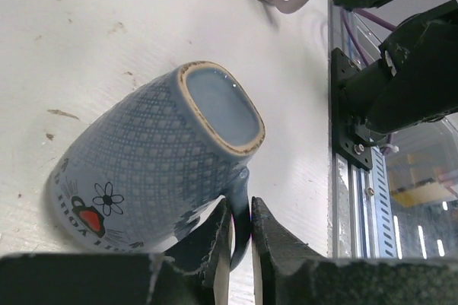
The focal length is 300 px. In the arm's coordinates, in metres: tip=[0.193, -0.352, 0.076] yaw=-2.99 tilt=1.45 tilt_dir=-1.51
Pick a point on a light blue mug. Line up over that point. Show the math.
Light blue mug: pixel (134, 183)
Going straight down, the gripper lands at: (189, 233)
Error right in the image ≈ -0.056 m
Error up in the image ≈ -0.009 m, after correcting for the viewing angle (in raw pixels, the point is above the landing spot)
Image right, in the arm's axes = (cos(yaw), sin(yaw)) = (cos(-2.99), sin(-2.99)) = (-0.989, -0.151)
Image up, in the arm's axes = (-sin(yaw), cos(yaw)) = (0.151, -0.989)
Move = error right * image right + error up * image up = -0.056 * (-0.989, -0.151) + (-0.009) * (0.151, -0.989) = (0.054, 0.017) m
Target = tip + move = (0.193, -0.352) + (0.054, 0.017) = (0.247, -0.335) m
Length of the move = sqrt(0.054^2 + 0.017^2) = 0.057 m
Already lined up (within 0.02 m)? 0.057 >= 0.02, so no
